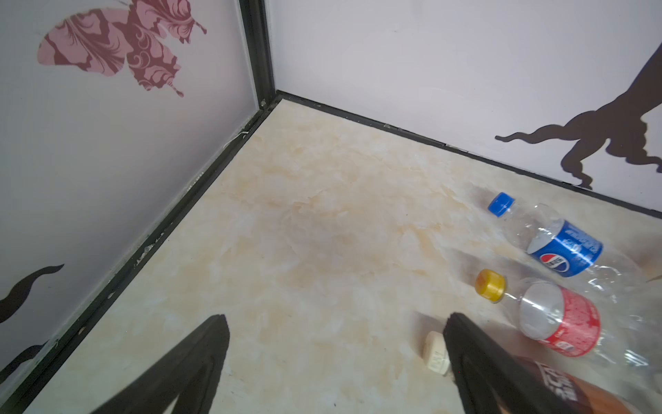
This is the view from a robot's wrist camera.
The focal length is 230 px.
Between the spot at (234, 382) and the spot at (252, 323), how far is it?
(1) 2.1 cm (2) 3.1 cm (3) 4.7 cm
Answer: (3)
Tell me the distance from the camera to the spot at (91, 90).
(1) 6.4 cm (2) 23.2 cm (3) 12.2 cm (4) 44.3 cm
Answer: (2)
Estimate the camera's range to the spot at (424, 23).
(1) 4.1 cm (2) 8.3 cm (3) 34.5 cm (4) 16.9 cm
Answer: (3)
the depth at the spot at (118, 31)?
(1) 52.7 cm (2) 78.5 cm (3) 35.4 cm (4) 23.8 cm
Answer: (4)
For the log: distance between the spot at (587, 243) and the spot at (118, 31)?
(1) 18.5 cm (2) 38.8 cm (3) 26.8 cm (4) 56.2 cm
Answer: (4)
